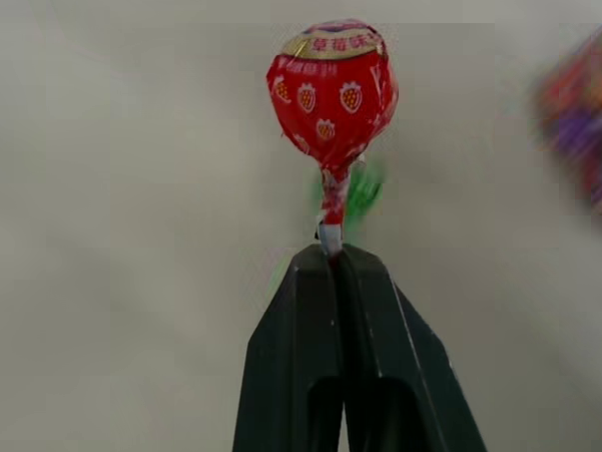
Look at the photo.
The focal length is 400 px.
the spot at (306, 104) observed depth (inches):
3.5
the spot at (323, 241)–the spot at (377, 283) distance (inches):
0.9
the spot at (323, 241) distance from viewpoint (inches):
3.6
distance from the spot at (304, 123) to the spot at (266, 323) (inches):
1.8
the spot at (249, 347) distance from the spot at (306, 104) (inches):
2.1
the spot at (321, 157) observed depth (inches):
3.7
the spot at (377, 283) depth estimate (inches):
2.8
